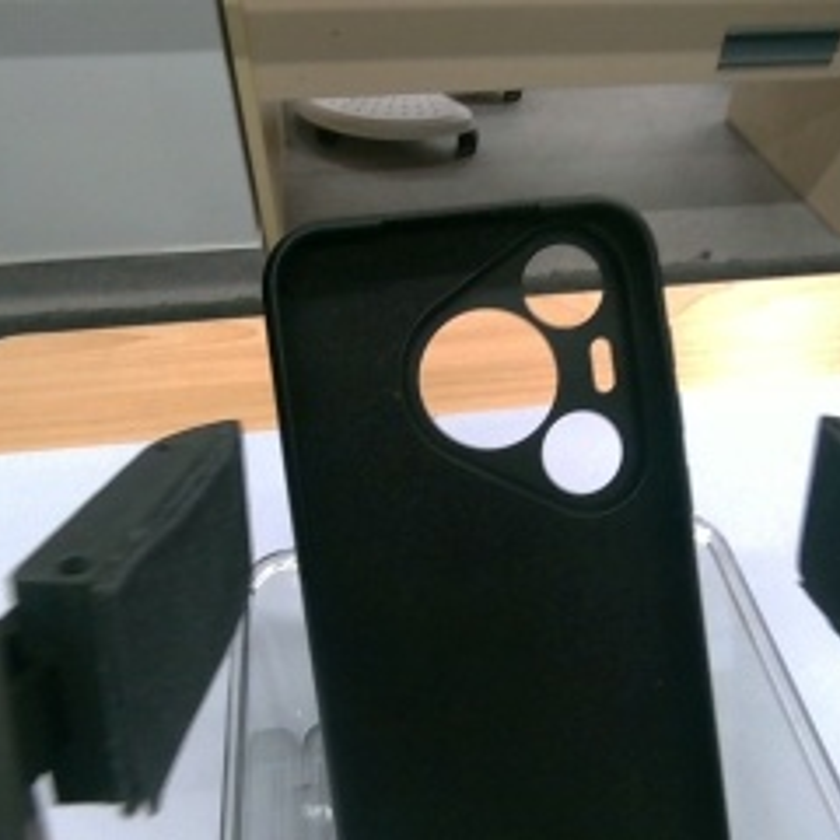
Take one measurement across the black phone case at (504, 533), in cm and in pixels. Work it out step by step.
Actual size ≈ 7.9 cm
Opposite edges: (302, 559), (691, 510)
Apparent size = √((691 − 302)² + (559 − 510)²) = 392 px
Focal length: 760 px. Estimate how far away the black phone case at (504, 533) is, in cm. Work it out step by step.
Depth = focal length × actual size / apparent size = 760 × 7.9 / 392 = 15.3 cm
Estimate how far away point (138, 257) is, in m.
1.340
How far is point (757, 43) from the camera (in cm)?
127.1
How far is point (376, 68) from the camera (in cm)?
121.5
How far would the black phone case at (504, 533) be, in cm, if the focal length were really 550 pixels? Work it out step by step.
Depth = focal length × actual size / apparent size = 550 × 7.9 / 392 = 11.1 cm
